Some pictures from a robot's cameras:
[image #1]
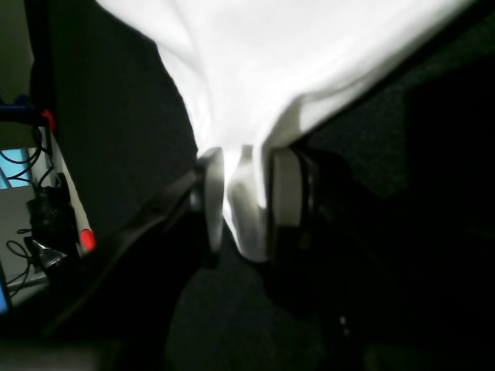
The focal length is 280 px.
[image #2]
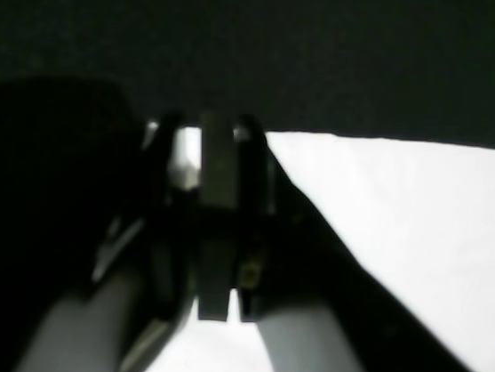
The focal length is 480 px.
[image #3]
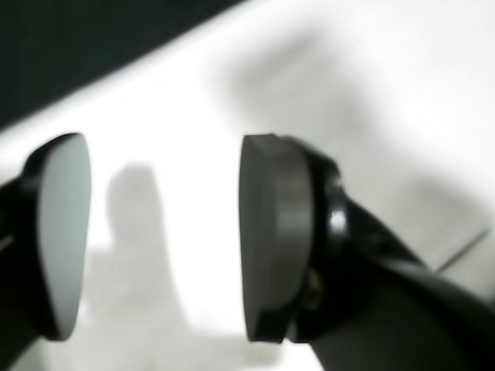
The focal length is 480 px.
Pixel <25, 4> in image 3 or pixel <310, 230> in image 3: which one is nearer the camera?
Pixel <310, 230> in image 3.
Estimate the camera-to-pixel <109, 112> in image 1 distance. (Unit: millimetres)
287 mm.
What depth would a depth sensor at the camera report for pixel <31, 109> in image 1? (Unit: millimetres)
595 mm.
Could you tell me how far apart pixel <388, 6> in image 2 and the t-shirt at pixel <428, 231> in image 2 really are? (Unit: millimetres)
107 mm.
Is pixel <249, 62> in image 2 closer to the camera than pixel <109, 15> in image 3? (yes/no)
Yes.
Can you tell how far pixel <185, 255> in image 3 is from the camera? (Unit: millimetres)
210 mm.
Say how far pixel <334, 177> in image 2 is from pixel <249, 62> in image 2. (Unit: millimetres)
57 mm.
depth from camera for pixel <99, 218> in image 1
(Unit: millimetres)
411 mm.
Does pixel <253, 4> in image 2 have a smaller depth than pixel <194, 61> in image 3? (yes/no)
Yes.
